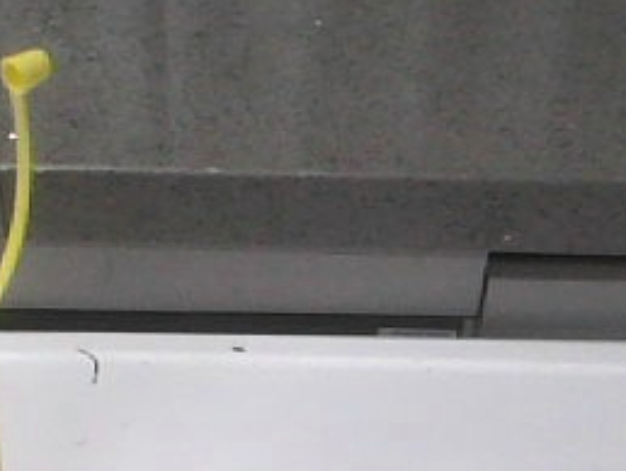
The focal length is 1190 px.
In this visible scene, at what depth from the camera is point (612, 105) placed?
594mm

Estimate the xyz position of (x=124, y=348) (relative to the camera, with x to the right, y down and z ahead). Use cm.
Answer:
(-9.0, 5.4, 56.4)

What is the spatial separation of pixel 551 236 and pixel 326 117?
116 mm

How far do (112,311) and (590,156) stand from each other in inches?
9.16

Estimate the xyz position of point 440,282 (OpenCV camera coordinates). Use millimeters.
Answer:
(60, 23, 573)

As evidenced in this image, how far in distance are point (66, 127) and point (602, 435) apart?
0.909ft

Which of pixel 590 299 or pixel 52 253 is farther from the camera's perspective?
pixel 590 299

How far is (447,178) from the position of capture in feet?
1.74

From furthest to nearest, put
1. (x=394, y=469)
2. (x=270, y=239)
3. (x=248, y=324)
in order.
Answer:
1. (x=248, y=324)
2. (x=270, y=239)
3. (x=394, y=469)

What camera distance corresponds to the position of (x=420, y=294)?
0.58 m

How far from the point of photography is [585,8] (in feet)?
2.28

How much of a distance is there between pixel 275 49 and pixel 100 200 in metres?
0.15

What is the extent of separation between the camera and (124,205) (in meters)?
0.53

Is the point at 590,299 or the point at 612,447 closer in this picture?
the point at 612,447

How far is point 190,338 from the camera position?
1.884 ft

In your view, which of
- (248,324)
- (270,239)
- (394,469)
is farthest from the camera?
(248,324)

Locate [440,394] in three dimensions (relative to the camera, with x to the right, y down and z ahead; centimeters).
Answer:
(5.8, 7.3, 55.3)

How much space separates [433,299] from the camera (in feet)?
1.91

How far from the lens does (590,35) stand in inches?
26.22

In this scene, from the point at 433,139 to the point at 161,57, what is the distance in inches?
6.04

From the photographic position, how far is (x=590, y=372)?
573 millimetres

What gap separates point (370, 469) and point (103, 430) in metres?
0.12

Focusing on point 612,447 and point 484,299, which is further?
point 484,299
